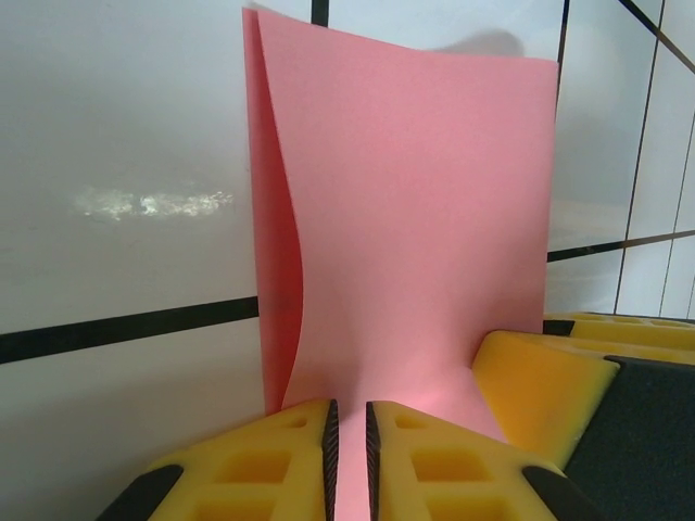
What's the along-axis gap between the gripper tips and the sheet at (412, 218)?
A. 0.014 m
B. 0.028 m
Answer: B
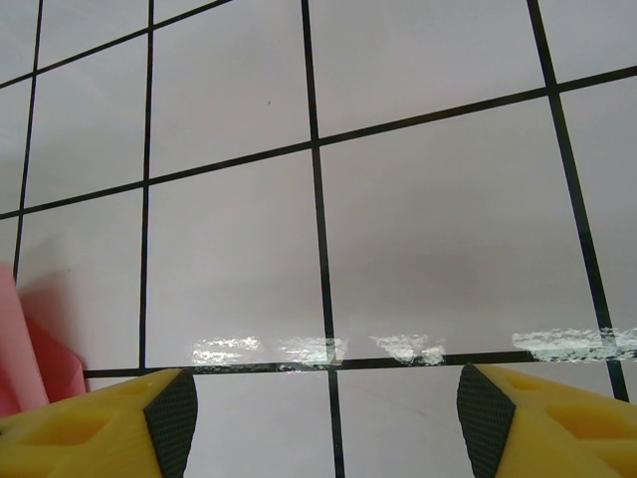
What's the along-axis gap between the gripper tips and the paper plane at (30, 349)?
A. 0.041 m
B. 0.063 m
C. 0.097 m
Answer: C
